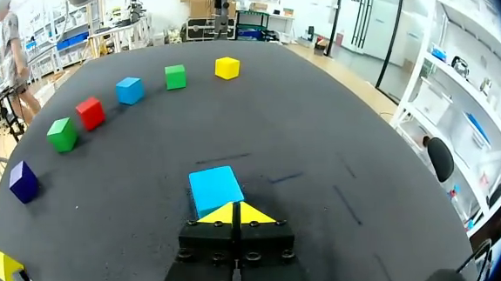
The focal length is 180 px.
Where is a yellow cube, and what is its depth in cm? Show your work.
Position in the image: (226, 67)
Endpoints: (215, 68), (239, 68)
Apparent size = 239 − 215 = 24 px
Actual size ≈ 4.1 cm
Depth = focal length × actual size ÷ apparent size = 180 × 4.1 ÷ 24 = 30.7 cm
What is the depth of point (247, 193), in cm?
14.6
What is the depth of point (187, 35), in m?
2.977
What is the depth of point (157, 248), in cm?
10.1
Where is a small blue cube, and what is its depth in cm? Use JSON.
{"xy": [215, 187], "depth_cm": 11.4}
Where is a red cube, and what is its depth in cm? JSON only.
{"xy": [91, 112], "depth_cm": 17.3}
